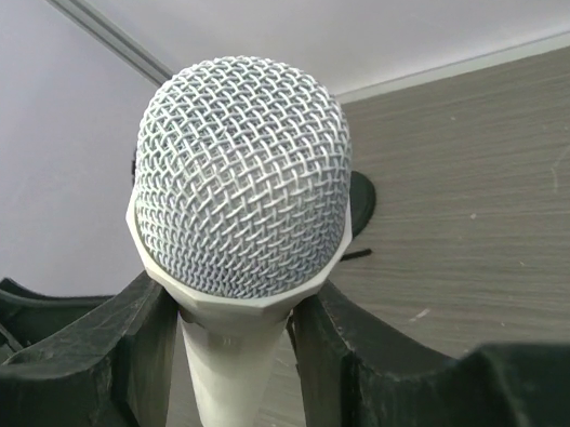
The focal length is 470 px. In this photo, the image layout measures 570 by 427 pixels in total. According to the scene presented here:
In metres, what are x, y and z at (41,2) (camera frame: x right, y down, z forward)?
(-0.387, -0.336, 0.711)

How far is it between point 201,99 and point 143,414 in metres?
0.060

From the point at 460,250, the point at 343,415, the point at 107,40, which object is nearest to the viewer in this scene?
the point at 343,415

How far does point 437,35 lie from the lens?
62.9 centimetres

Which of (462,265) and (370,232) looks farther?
(370,232)

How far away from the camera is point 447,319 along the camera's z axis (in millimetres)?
493

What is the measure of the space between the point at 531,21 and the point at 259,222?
614mm

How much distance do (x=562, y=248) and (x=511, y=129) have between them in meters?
0.158

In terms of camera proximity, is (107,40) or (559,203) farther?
(107,40)

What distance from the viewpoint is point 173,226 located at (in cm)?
8.9

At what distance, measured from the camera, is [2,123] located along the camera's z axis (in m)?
0.664

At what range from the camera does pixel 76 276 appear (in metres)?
0.738

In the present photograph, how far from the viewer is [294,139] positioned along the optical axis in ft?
0.281

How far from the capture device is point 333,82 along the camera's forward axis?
0.768 meters

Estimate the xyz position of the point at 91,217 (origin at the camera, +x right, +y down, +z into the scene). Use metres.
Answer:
(-0.325, 0.007, 0.761)

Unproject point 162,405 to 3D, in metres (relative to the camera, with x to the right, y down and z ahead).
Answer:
(-0.029, 0.045, 0.107)

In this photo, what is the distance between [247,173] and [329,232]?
2.2 cm

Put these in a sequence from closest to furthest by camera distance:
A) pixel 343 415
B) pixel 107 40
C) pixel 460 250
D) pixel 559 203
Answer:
pixel 343 415 < pixel 559 203 < pixel 460 250 < pixel 107 40

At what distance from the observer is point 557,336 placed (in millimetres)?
425

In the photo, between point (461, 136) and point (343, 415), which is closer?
point (343, 415)

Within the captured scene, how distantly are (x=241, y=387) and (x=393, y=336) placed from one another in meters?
0.074

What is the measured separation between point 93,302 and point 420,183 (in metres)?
0.413

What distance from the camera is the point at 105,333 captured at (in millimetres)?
85
